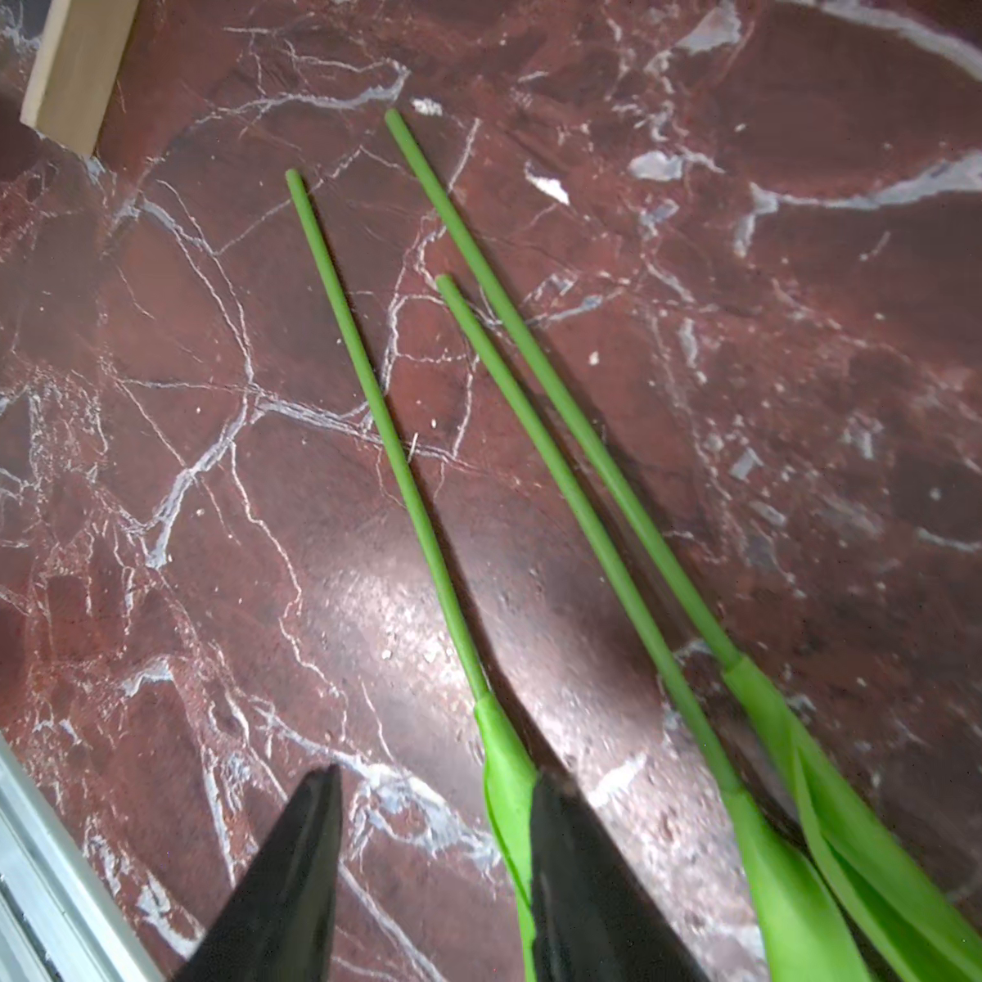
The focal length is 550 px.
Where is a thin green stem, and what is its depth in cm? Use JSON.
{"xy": [296, 182], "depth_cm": 18.9}
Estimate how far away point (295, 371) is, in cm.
19.2
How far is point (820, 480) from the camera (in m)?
0.127
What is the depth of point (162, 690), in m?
0.218
